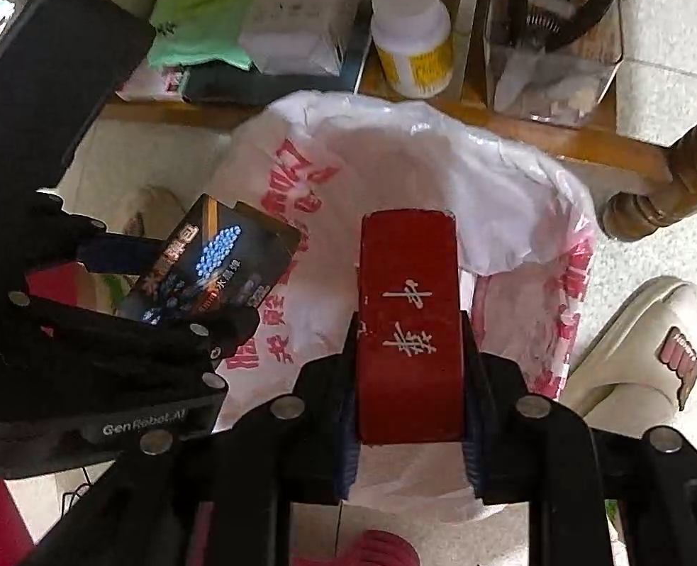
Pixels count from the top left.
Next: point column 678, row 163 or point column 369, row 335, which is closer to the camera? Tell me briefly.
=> Point column 369, row 335, it seems.
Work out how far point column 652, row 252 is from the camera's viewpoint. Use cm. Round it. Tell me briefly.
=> Looks like 39 cm.
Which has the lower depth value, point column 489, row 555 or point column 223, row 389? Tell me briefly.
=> That would be point column 223, row 389.
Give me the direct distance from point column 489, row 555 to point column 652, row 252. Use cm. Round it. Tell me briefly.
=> It comes to 39 cm.
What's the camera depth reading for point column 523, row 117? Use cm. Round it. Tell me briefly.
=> 26 cm, roughly.
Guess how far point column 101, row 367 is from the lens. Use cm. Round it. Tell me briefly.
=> I'd estimate 10 cm.
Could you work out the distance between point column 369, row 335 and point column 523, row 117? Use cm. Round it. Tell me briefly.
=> About 24 cm apart.
